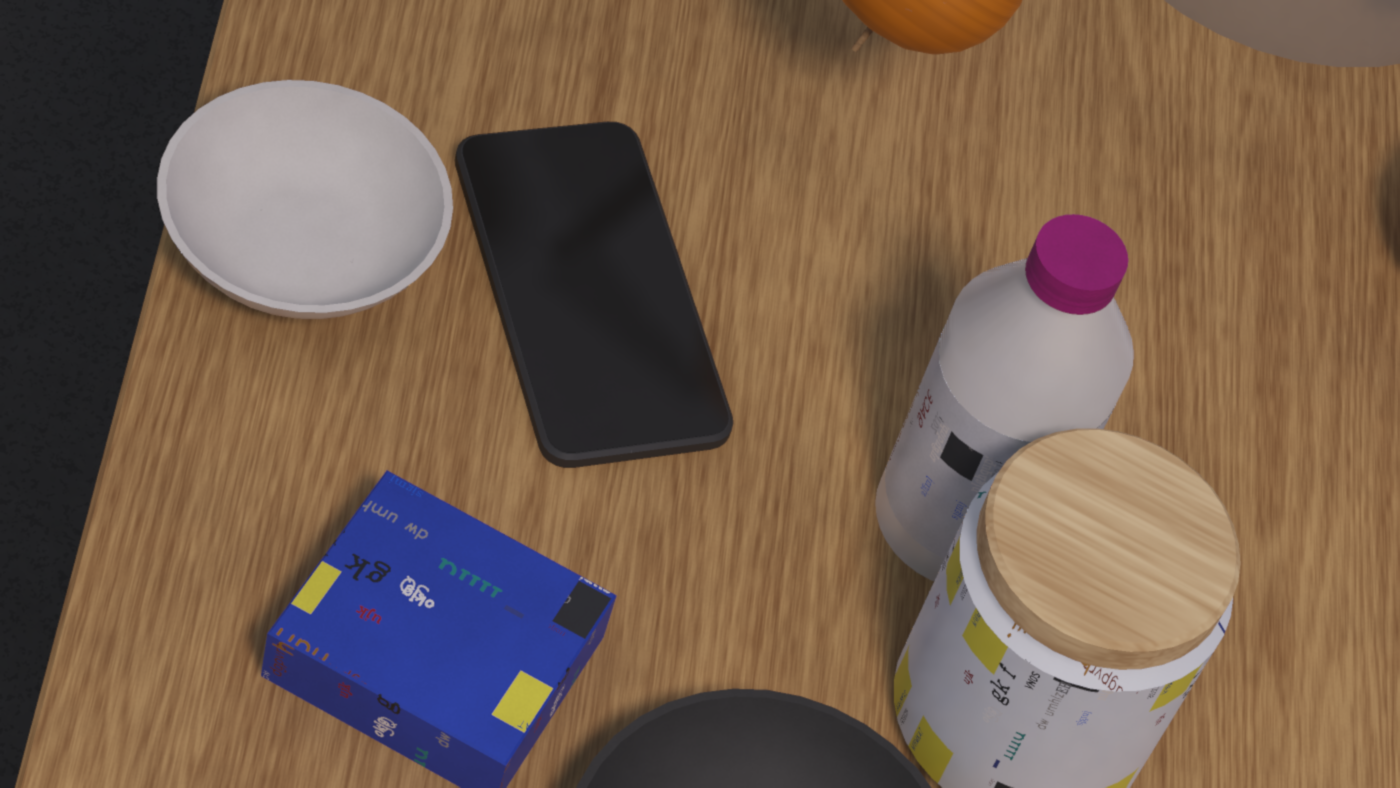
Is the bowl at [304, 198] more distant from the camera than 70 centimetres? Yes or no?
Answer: yes
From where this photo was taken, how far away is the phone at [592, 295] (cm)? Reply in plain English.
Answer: I'd say 116.1 centimetres.
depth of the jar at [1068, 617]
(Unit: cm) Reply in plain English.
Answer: Roughly 98.9 centimetres.
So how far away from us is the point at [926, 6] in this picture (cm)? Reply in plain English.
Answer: 109.6 centimetres.
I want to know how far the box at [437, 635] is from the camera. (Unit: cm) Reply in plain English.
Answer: Maybe 104.5 centimetres.
